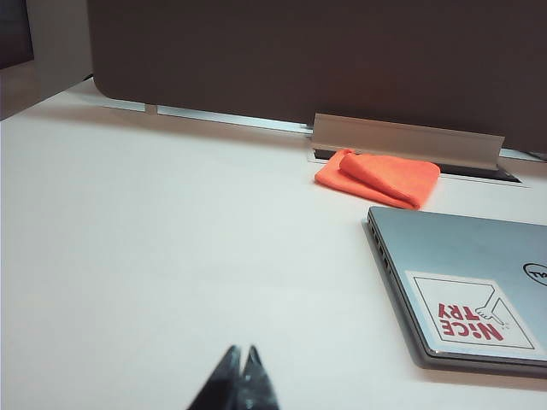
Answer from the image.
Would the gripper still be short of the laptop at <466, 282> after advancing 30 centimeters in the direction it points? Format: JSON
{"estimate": false}

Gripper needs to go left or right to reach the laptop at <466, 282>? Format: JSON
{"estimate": "right"}

